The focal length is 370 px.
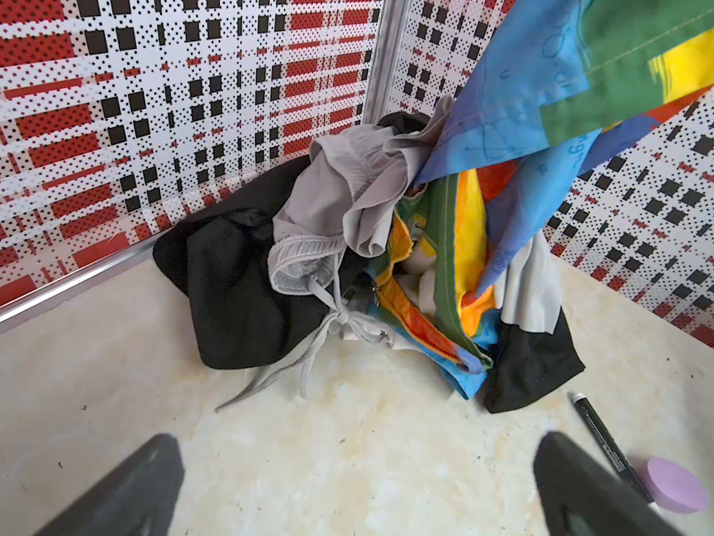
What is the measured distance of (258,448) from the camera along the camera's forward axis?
0.370 meters

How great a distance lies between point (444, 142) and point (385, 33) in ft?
1.795

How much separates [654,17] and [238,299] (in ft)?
1.286

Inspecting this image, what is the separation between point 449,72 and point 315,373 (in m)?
0.560

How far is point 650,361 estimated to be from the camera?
1.758 ft

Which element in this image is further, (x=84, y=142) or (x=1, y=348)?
(x=84, y=142)

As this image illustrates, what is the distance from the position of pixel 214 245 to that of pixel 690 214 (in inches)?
26.84

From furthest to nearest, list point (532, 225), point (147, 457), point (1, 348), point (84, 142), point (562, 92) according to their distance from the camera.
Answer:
point (84, 142)
point (1, 348)
point (532, 225)
point (562, 92)
point (147, 457)

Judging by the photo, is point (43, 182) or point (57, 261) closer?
point (43, 182)

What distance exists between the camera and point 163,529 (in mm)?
102

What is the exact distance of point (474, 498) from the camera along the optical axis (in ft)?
1.235

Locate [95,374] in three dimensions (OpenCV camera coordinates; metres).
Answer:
(-0.269, 0.101, 0.386)

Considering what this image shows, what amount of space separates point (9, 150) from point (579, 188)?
2.561 feet

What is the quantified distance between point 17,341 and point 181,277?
6.61 inches

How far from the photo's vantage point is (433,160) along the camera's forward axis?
0.266m

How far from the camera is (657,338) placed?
1.870ft

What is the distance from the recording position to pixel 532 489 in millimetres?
392

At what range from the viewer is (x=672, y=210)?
56.4 cm

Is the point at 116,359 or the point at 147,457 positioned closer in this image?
the point at 147,457

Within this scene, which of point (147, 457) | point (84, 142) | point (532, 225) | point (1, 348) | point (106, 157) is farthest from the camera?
point (106, 157)

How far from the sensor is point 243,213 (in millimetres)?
454

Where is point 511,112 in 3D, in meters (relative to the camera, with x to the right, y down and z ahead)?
(0.091, -0.086, 0.213)

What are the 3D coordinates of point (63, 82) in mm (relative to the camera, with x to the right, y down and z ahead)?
(-300, -178, 366)
